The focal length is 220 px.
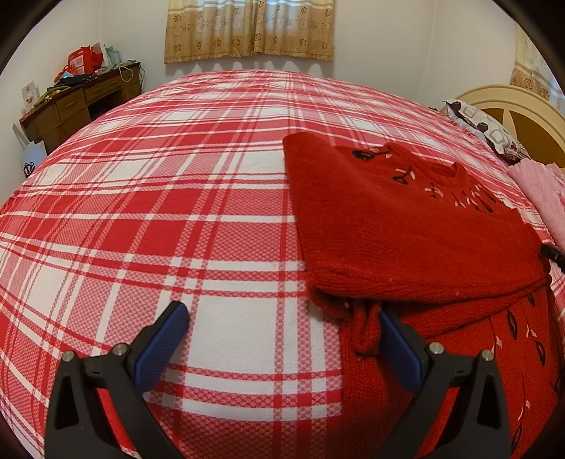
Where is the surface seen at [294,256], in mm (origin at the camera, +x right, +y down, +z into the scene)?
(11, 10, 134)

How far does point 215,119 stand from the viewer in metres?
0.288

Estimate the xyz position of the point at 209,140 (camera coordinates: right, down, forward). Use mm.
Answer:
(-83, -125, 239)

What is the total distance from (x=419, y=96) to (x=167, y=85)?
2206 mm

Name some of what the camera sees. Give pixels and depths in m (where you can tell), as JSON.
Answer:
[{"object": "headboard", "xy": [512, 106]}, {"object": "bed", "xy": [159, 212], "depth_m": 0.155}, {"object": "desk", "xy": [81, 102]}, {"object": "sweater", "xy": [406, 226], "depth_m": 0.120}, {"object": "pillow", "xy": [484, 127]}]

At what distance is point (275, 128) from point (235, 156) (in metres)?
0.093

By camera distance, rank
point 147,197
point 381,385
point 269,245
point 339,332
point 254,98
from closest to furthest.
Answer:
1. point 381,385
2. point 339,332
3. point 269,245
4. point 147,197
5. point 254,98

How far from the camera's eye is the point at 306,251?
0.382 ft

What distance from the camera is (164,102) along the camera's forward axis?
0.372 meters

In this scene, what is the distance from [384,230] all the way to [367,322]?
0.052 m

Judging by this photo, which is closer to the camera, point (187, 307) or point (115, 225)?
point (187, 307)

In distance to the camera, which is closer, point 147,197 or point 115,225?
point 115,225

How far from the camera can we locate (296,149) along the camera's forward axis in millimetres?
172

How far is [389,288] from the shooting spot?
0.092 metres

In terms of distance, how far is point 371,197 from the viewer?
129 mm

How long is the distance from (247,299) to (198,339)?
1.33 inches

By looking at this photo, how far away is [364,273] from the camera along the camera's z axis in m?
0.097

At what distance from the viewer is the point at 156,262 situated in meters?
0.124
